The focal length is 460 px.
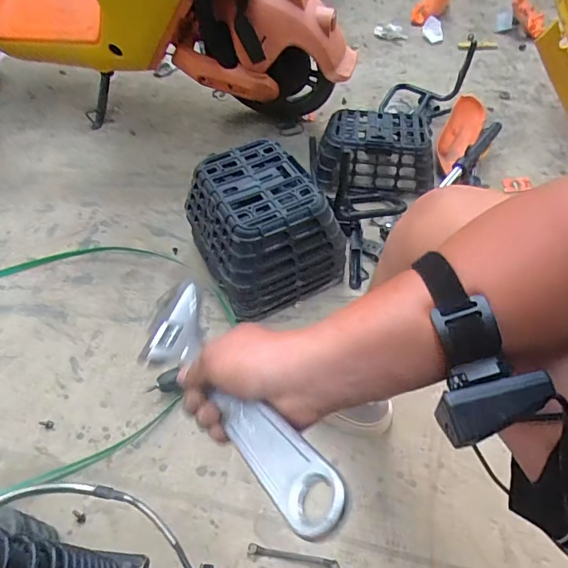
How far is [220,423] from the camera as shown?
32.8 centimetres

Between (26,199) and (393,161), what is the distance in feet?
3.218

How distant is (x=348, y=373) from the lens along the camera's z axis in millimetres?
302

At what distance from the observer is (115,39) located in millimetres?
1247

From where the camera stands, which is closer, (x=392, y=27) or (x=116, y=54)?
(x=116, y=54)

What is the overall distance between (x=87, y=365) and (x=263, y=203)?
475mm

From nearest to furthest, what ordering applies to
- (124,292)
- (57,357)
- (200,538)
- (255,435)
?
1. (255,435)
2. (200,538)
3. (57,357)
4. (124,292)

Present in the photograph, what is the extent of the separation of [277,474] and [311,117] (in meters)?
1.331

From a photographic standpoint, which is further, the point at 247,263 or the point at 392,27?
the point at 392,27

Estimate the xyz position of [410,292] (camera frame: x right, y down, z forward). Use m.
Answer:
(0.084, 0.005, 0.304)

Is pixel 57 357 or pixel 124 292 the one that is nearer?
pixel 57 357

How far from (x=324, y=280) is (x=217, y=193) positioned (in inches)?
11.14

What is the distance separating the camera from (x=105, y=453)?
2.585 ft

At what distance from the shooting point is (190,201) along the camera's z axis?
3.214ft

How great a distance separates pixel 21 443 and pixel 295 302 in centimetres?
56.7

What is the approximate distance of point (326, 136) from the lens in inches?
47.21

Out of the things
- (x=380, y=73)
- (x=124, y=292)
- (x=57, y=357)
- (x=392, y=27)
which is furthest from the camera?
(x=392, y=27)

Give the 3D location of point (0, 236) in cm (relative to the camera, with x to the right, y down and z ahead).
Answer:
(-70.6, -11.7, 113.9)

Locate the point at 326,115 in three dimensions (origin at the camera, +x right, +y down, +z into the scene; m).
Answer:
(0.137, -0.537, 1.460)

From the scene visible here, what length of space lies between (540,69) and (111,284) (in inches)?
66.97

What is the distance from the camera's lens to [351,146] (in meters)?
1.141

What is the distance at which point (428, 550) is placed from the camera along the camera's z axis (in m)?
0.698

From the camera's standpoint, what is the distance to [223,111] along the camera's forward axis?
1.433 meters
